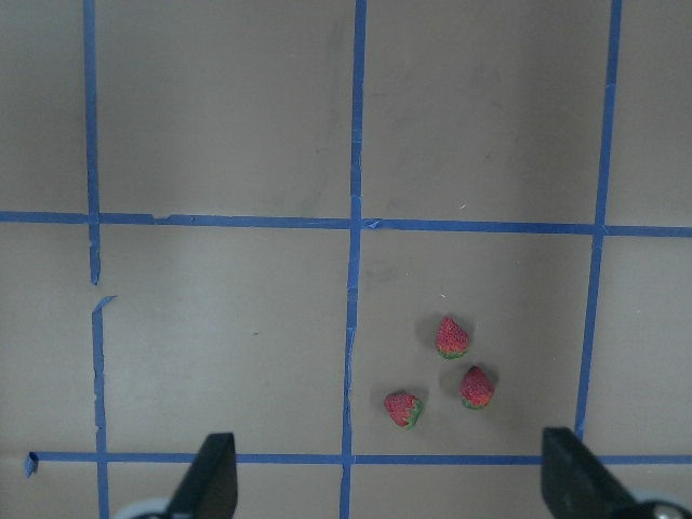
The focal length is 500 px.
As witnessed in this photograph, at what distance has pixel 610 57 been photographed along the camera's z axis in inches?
18.23

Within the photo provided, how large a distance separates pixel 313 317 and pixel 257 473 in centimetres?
16.8

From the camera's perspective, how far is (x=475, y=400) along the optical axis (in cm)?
47.1

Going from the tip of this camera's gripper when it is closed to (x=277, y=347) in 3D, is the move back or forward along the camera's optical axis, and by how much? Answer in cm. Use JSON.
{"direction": "forward", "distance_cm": 32.5}

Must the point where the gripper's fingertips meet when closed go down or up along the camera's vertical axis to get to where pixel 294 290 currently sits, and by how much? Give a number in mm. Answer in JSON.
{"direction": "up", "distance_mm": 30}

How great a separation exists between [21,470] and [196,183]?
1.087ft

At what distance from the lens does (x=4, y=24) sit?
0.442 metres

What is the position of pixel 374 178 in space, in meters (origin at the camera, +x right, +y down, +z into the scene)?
(0.025, -0.077, 0.469)

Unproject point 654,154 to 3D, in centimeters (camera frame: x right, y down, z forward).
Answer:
(29.2, -10.2, 47.5)

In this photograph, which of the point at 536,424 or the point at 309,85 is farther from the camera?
the point at 536,424

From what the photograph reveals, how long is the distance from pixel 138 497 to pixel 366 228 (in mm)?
347

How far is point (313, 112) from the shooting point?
18.10 inches

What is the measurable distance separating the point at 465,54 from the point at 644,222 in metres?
0.236

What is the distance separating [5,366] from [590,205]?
0.579 meters

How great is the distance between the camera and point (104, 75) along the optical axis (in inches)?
17.70

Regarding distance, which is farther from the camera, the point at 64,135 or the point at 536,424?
the point at 536,424

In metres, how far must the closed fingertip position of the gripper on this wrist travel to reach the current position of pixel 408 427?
0.334

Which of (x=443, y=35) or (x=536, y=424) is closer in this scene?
(x=443, y=35)

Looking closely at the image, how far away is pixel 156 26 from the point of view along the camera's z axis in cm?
44.6

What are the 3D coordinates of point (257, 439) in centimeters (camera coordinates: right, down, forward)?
(-8.8, 17.6, 49.5)

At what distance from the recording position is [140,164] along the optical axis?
0.460m

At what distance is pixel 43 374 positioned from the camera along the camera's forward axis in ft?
1.568

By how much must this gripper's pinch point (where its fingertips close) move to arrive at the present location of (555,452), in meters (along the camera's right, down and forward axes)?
(0.044, -0.006, -0.025)

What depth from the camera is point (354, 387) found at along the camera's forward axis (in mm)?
494

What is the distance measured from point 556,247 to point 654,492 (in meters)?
0.280
